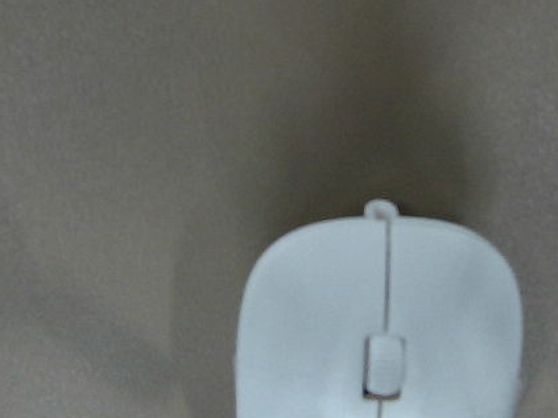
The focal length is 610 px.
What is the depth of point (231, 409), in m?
0.162
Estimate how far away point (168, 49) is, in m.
0.106
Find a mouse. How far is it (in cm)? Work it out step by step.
Position in the image: (379, 326)
Opposite edges: (239, 321), (521, 321)
Apparent span = 521 - 239 = 282 px
Actual span: about 5.7 cm
Depth = focal length * actual span / apparent span = 610 * 5.7 / 282 = 12.3 cm
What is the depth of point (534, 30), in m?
0.107
